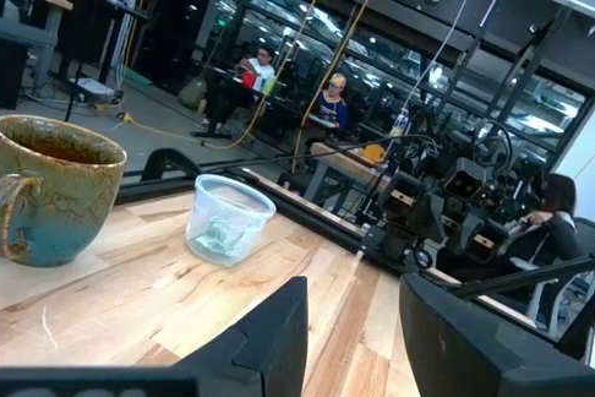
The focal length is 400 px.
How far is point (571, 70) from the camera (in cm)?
395.6
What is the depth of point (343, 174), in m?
2.204
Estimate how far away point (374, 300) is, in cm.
61.7
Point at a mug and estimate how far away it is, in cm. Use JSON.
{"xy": [54, 164], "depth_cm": 30.1}
